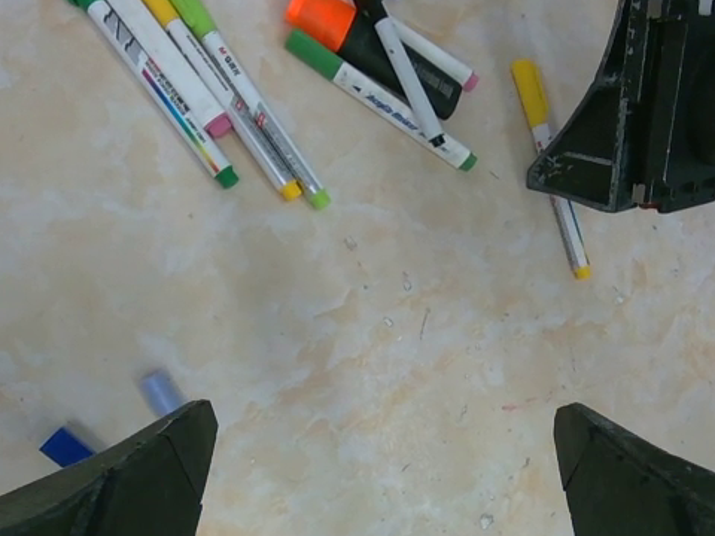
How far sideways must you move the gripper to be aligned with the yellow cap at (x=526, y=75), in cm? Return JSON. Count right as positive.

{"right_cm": 9}

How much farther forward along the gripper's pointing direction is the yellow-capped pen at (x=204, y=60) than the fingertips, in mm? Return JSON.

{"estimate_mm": 205}

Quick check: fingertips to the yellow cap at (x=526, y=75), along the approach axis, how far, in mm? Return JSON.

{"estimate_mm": 279}

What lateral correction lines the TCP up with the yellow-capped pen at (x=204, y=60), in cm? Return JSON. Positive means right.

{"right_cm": -9}

